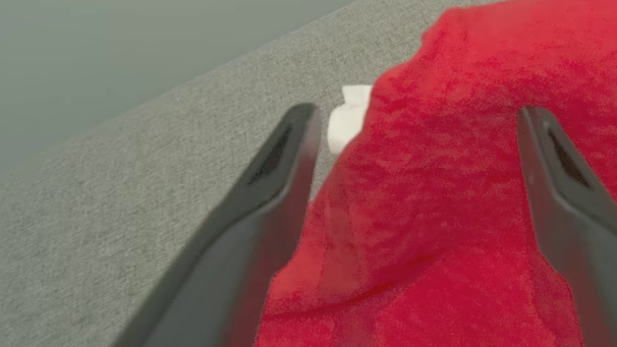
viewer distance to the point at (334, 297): 14.0 centimetres.
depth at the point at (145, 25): 52.5 centimetres.
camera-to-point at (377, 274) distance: 13.4 centimetres.
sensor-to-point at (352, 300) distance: 14.0 centimetres.
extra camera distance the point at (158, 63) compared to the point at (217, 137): 34.0 centimetres.
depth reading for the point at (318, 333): 14.1 centimetres.
